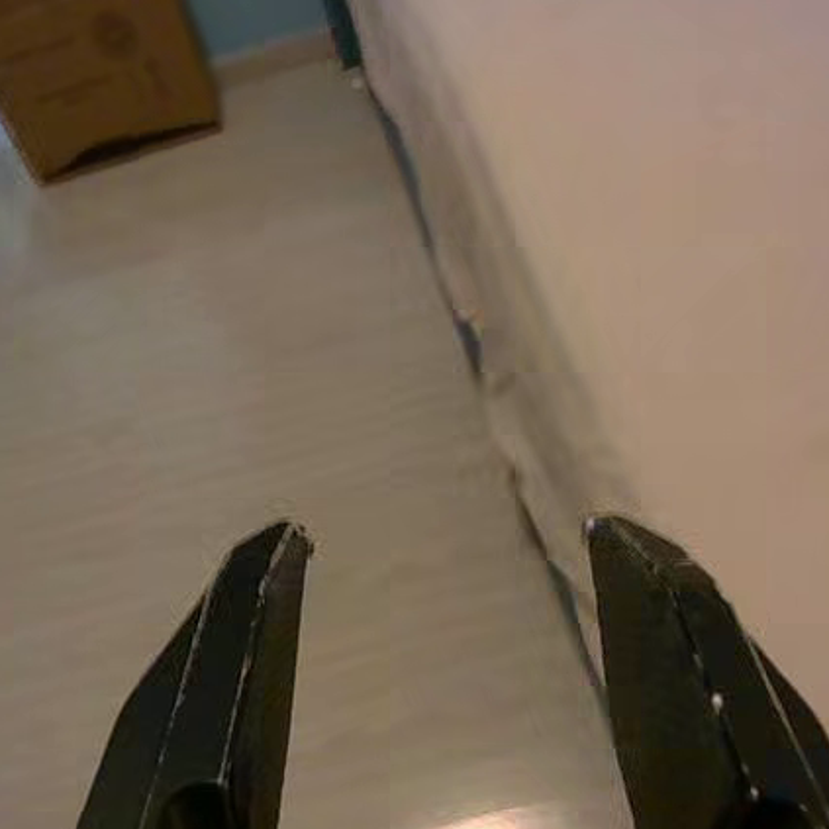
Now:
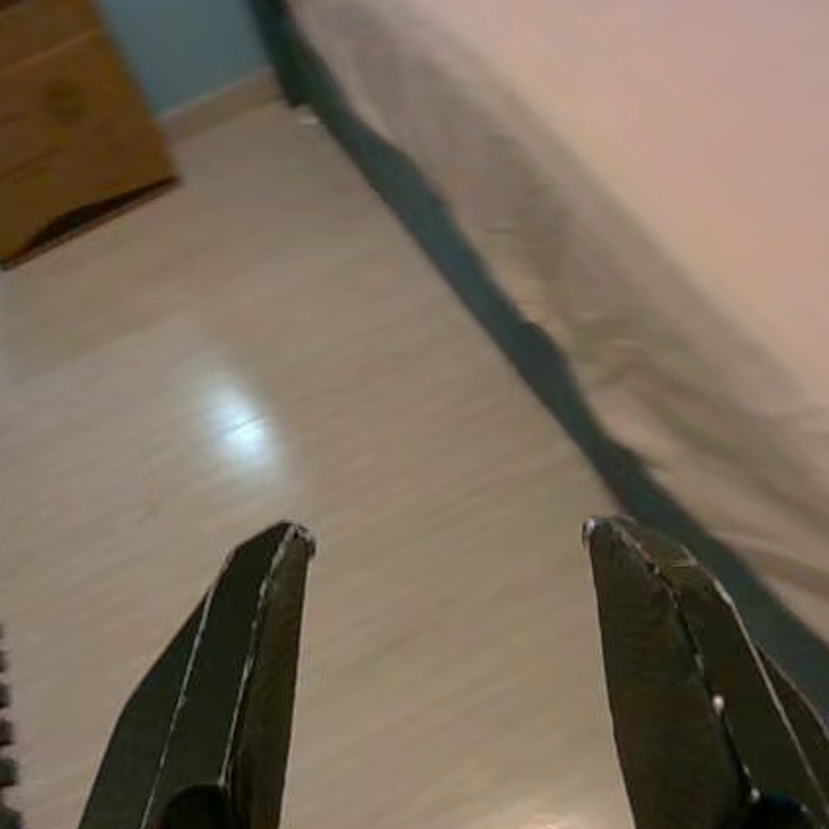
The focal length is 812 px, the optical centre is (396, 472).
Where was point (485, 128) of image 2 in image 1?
[434, 123]
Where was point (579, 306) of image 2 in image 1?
[483, 313]
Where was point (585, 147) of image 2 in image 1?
[499, 159]
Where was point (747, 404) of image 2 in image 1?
[568, 436]
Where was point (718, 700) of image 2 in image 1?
on the gripper
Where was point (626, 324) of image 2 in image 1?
[507, 338]
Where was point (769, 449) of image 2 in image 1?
[577, 483]
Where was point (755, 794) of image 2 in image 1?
on the gripper
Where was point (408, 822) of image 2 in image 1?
hidden
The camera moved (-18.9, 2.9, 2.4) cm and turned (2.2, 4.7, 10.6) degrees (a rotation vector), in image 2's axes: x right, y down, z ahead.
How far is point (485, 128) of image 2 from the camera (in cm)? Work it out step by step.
In image 1: (434, 123)
Lens distortion: small
Without the rotation = (434, 123) rotated by (-2.2, -4.7, -10.6) degrees = (306, 163)
Parallax in x = 306 - 485 = -179 px
Pixels from centre = 306 - 396 = -90 px
Depth = (focal length × move right - pixels from centre × move ahead) / parallax = (812 × (-18.9) - (-90) × 2.4) / (-179) = (-15346.8 - (-216)) / (-179) = -15130.8 / (-179) = 84.5 cm
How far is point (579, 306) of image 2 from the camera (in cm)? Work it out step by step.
In image 1: (483, 313)
Lens distortion: small
Without the rotation = (483, 313) rotated by (-2.2, -4.7, -10.6) degrees = (389, 339)
Parallax in x = 389 - 579 = -190 px
Pixels from centre = 389 - 396 = -7 px
Depth = (focal length × move right - pixels from centre × move ahead) / parallax = (812 × (-18.9) - (-7) × 2.4) / (-190) = (-15346.8 - (-16.8)) / (-190) = -15330 / (-190) = 80.7 cm
